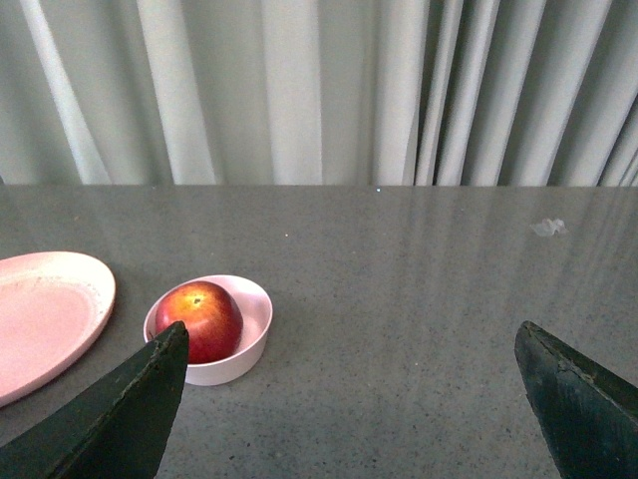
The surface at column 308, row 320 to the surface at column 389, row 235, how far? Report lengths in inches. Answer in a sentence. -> Measured point to point, the surface at column 308, row 320 and the surface at column 389, row 235 are 8.4 inches apart.
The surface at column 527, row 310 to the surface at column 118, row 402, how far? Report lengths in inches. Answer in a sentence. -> Measured point to point, the surface at column 527, row 310 and the surface at column 118, row 402 are 18.5 inches apart.
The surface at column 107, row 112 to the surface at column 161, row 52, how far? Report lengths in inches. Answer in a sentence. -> Measured point to point, the surface at column 107, row 112 and the surface at column 161, row 52 are 5.9 inches apart.
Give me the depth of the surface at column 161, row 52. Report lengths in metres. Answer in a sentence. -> Along the camera's viewing axis, the surface at column 161, row 52 is 0.601 metres out.
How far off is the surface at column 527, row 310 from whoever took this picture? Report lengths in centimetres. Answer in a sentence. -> From the viewpoint of this photo, the surface at column 527, row 310 is 44.9 centimetres away.
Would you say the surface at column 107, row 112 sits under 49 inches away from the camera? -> yes
